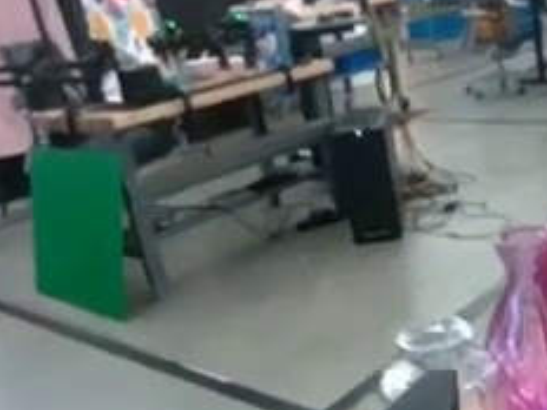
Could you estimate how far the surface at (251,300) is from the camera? around 3.48 metres
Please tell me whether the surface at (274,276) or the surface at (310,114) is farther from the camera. the surface at (310,114)
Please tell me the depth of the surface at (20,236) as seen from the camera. around 5.28 metres
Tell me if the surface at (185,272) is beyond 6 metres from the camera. nope
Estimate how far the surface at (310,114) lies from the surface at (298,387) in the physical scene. around 2.23 metres
